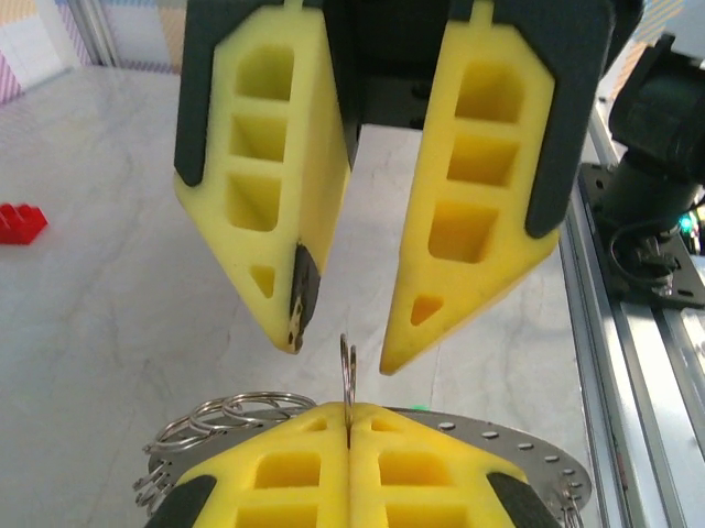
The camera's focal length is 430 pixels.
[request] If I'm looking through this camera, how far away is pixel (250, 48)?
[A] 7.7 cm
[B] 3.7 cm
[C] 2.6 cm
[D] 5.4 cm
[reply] A
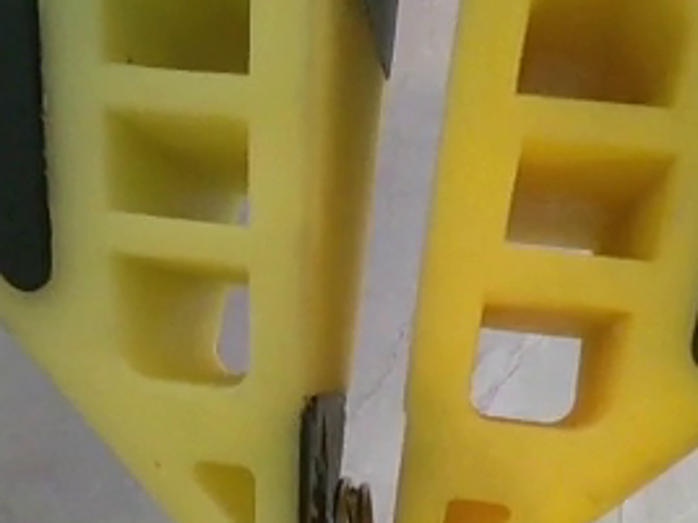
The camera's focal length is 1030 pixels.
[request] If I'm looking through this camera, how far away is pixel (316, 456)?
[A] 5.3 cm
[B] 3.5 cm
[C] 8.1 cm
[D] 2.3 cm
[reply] C
